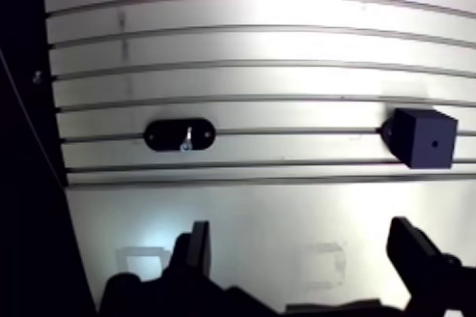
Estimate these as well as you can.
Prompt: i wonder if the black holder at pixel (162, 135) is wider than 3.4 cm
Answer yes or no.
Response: yes

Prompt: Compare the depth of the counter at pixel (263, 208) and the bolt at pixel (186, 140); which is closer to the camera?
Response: Should be the bolt.

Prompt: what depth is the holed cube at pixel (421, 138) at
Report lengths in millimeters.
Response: Roughly 469 mm.

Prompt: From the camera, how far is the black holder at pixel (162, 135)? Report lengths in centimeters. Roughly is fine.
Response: Maybe 52 cm.

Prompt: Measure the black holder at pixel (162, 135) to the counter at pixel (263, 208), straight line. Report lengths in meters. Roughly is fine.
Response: About 0.19 m apart.

